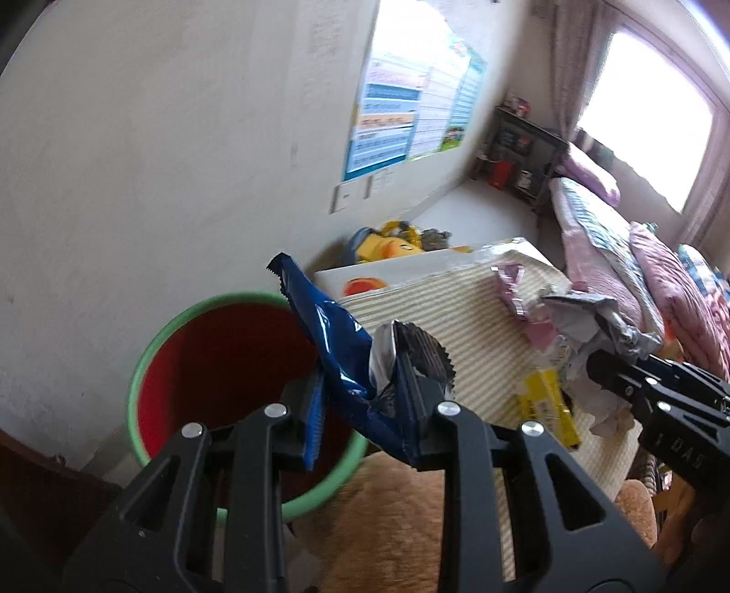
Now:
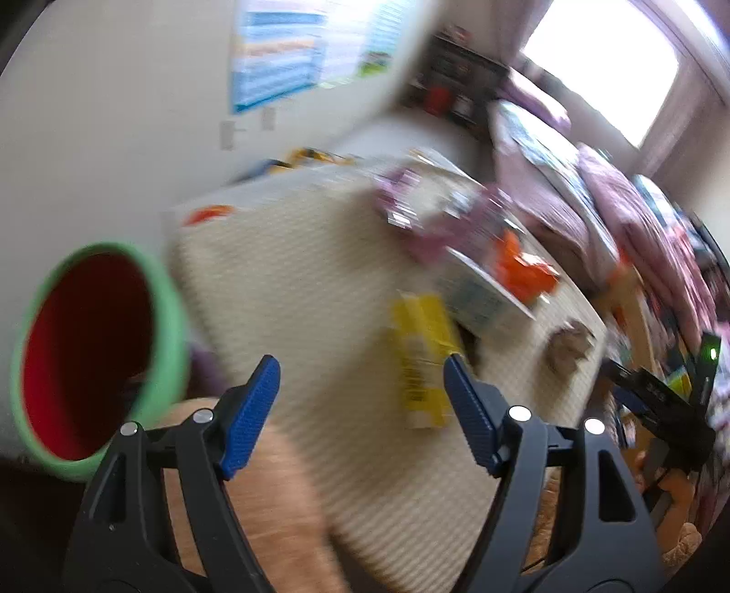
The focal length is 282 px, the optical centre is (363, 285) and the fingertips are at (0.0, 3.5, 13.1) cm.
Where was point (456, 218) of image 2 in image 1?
[558, 309]
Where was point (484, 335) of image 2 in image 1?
[577, 399]
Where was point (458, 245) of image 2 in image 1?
[563, 331]
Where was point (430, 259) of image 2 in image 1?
[540, 341]
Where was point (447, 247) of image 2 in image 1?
[556, 333]
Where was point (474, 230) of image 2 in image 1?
[573, 320]
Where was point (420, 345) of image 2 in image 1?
[546, 405]
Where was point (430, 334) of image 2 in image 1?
[553, 397]
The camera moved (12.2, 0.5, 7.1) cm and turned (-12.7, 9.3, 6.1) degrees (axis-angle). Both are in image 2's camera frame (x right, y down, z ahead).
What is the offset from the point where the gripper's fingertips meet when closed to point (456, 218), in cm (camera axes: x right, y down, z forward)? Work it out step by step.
Same point in image 1: (558, 309)
Lens distortion: too large to triangulate
Depth by eye ≈ 33.9 cm
Right of the camera ≈ 12.0 cm
Down from the camera ≈ -8.6 cm
Offset = (right, down, depth) − fingertips = (12.0, -8.6, 33.9) − (0.0, 3.5, 13.1) = (12.0, -12.1, 20.8) cm
Between the fingers? no
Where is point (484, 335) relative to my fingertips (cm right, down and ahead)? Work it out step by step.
Same point in image 1: (577, 399)
Lens distortion: too large to triangulate
Depth by eye ≈ 26.1 cm
Right of the camera ≈ 12.2 cm
Down from the camera ≈ 5.0 cm
Offset = (right, down, depth) − fingertips = (12.2, 5.0, 26.1) − (0.0, 3.5, 13.1) = (12.2, 1.5, 13.0) cm
Between the fingers? no
